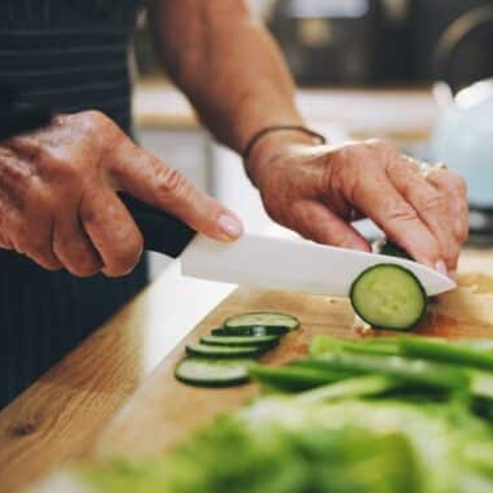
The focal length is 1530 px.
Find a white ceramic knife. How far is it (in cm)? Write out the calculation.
Location: (268, 258)
Endpoints: (144, 237), (454, 287)
Apparent span = √((454 − 144)² + (287 − 237)²) = 314 px
Physical span ≈ 21.3 cm
Depth = focal length × physical span ÷ apparent span = 1530 × 21.3 ÷ 314 = 103.8 cm
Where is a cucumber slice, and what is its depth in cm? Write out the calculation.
Location: (213, 371)
Endpoints: (175, 371), (248, 371)
Apparent span = 248 − 175 = 73 px
Physical span ≈ 4.5 cm
Depth = focal length × physical span ÷ apparent span = 1530 × 4.5 ÷ 73 = 94.3 cm
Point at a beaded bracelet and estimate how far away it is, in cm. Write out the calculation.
Location: (278, 129)
Endpoints: (243, 148), (320, 134)
Apparent span = √((320 − 243)² + (148 − 134)²) = 78 px
Physical span ≈ 6.2 cm
Depth = focal length × physical span ÷ apparent span = 1530 × 6.2 ÷ 78 = 121.6 cm
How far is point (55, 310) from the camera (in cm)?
114.9
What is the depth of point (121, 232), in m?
0.998
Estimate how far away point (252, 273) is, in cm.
104.8
